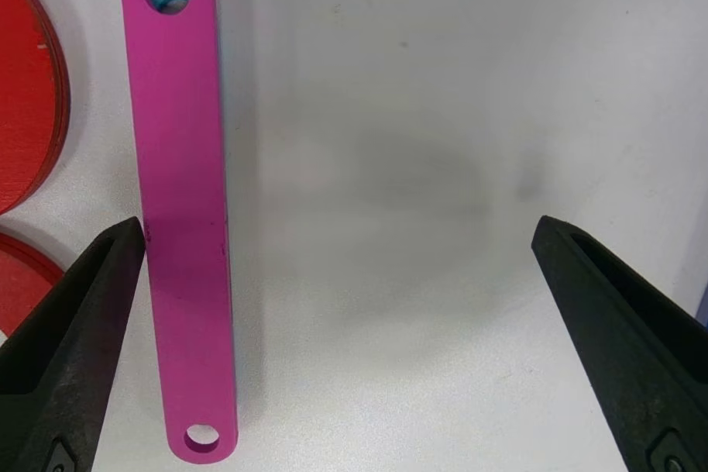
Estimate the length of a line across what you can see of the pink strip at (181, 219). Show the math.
True size ≈ 2.0 cm
Edge pixels: (143, 223), (226, 216)
Size in pixels = √((226 - 143)² + (223 - 216)²) = 83 px
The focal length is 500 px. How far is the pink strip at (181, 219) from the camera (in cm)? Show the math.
Depth = focal length × true size / size in pixels = 500 × 2.0 / 83 = 12.0 cm
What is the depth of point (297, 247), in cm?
13.5
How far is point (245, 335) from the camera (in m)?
0.142
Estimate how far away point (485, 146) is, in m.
0.129
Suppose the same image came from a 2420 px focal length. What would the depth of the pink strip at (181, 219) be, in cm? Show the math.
Depth = focal length × true size / size in pixels = 2420 × 2.0 / 83 = 58.3 cm
